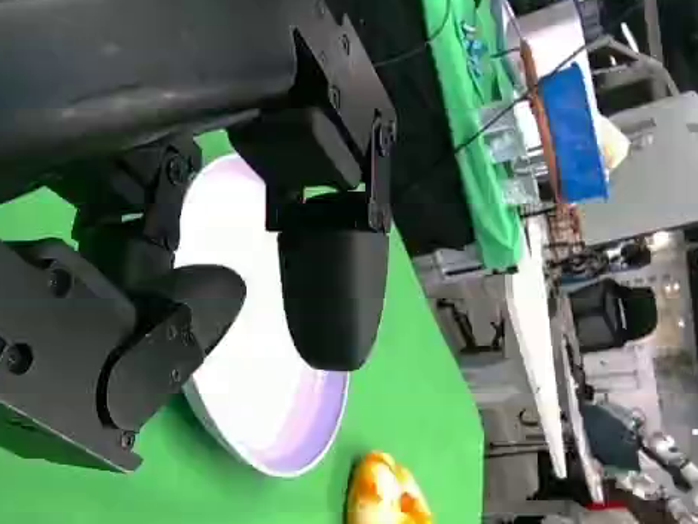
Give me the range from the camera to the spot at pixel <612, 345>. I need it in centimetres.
About 324.1 centimetres from the camera.
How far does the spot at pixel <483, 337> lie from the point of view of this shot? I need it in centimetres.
Maybe 351.1 centimetres.
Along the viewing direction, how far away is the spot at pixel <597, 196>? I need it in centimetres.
That's 107.2 centimetres.
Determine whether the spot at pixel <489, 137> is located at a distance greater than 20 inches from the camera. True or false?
true
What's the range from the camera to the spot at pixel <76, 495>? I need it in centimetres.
I'd say 22.5 centimetres.
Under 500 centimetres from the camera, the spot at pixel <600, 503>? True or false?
true
